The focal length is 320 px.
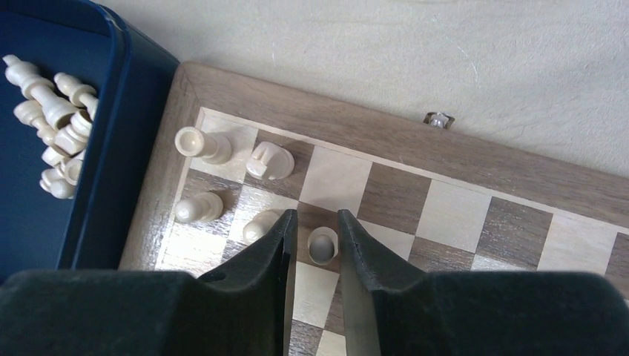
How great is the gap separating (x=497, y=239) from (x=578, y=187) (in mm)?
47

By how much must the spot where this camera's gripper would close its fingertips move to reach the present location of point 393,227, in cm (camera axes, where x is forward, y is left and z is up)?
(1.2, -3.8, -0.7)

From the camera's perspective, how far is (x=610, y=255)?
0.504 feet

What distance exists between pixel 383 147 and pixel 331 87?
53 mm

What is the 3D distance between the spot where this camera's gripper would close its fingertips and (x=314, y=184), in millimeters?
21

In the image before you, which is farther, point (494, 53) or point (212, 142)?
point (494, 53)

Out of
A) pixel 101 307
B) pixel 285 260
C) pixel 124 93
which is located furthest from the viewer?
pixel 124 93

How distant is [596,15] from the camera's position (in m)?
0.178

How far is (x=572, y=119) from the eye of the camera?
17.9 centimetres

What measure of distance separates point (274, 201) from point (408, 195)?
6.8 centimetres

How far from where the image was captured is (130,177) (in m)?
0.165

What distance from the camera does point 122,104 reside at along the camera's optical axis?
0.147m

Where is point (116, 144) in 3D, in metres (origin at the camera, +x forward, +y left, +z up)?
(0.150, 0.096, 0.018)

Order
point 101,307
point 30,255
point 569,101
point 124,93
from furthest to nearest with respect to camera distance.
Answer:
point 30,255 > point 569,101 > point 124,93 > point 101,307

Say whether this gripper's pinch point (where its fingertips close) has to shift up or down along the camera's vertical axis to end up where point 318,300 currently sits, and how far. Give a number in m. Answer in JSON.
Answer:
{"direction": "down", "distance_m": 0.045}

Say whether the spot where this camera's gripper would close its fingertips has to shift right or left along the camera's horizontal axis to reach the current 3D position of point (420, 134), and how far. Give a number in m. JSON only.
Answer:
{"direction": "right", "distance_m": 0.051}

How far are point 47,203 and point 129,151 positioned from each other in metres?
0.092

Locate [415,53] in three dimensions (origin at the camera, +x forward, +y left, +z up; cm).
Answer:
(18.6, -5.5, 7.5)

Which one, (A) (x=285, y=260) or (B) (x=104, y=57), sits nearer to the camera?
(A) (x=285, y=260)

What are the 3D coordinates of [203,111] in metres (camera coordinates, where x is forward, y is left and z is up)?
(0.170, 0.062, 0.038)

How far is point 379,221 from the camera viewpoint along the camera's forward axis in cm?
16.2

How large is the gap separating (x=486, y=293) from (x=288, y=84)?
177 mm

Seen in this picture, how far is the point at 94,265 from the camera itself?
0.158 metres

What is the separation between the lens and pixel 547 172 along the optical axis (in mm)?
156

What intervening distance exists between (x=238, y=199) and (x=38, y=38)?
0.171m

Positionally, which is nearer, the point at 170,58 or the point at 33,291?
the point at 33,291

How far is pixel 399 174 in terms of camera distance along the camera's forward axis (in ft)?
0.531
